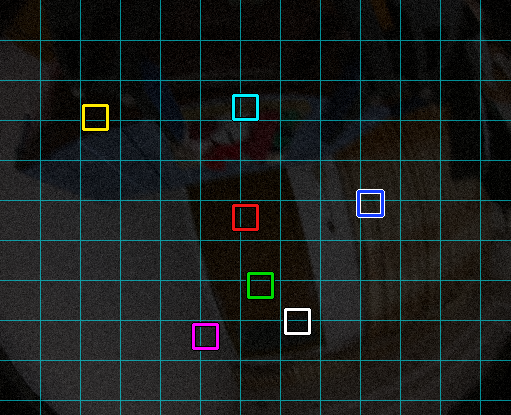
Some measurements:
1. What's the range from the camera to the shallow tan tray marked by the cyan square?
approximately 347 mm
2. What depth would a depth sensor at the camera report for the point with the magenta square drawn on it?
approximately 1232 mm
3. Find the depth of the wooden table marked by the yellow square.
approximately 278 mm
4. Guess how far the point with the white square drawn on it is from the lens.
approximately 1517 mm
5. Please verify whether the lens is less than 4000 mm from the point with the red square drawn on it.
yes
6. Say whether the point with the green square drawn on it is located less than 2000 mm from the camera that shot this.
yes
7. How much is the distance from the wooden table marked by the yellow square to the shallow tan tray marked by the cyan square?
approximately 313 mm
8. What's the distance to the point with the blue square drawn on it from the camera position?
approximately 1380 mm
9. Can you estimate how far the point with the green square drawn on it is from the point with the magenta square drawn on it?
approximately 665 mm
